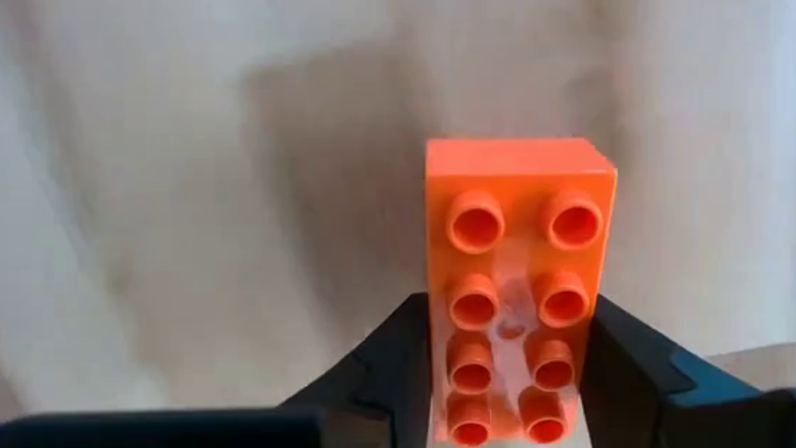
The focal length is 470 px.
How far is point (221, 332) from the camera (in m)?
0.126
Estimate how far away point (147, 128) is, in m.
0.106
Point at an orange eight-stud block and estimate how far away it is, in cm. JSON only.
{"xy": [516, 310], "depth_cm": 8.6}
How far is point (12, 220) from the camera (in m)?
0.113
